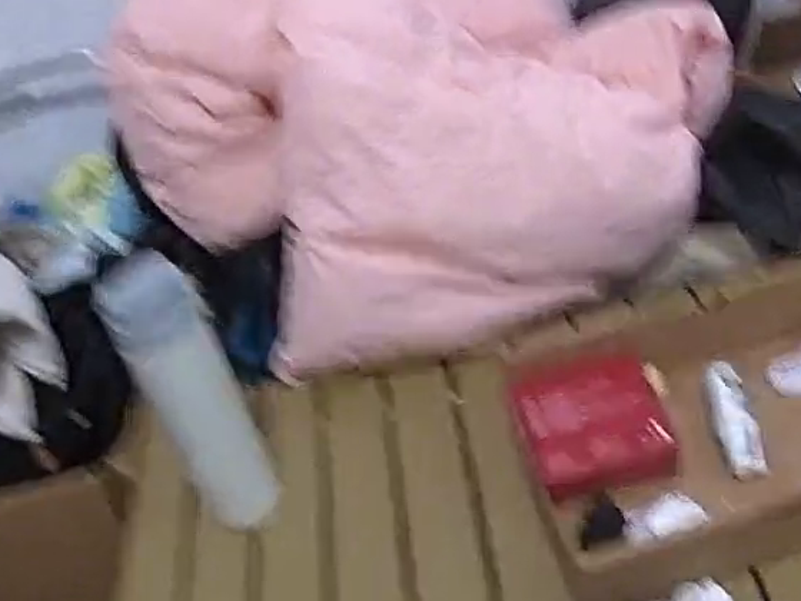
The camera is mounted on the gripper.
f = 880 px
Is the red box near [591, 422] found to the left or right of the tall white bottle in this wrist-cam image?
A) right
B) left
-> A) right
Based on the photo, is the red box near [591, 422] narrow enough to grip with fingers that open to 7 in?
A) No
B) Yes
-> B) Yes
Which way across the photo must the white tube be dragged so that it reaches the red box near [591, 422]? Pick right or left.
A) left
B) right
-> A) left
